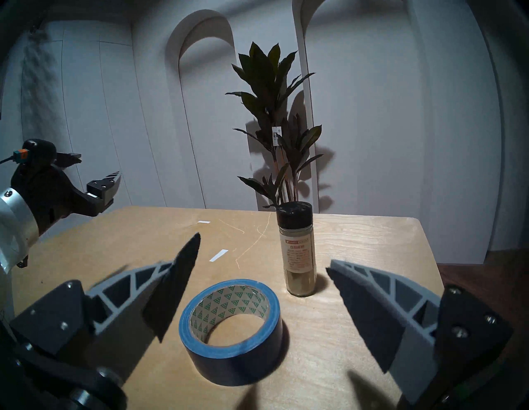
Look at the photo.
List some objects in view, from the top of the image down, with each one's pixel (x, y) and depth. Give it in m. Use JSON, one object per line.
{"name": "green potted plant", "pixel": [288, 147], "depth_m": 1.410}
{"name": "glass spice jar", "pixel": [294, 219], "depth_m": 0.218}
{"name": "blue tape roll", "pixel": [247, 361], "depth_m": 0.149}

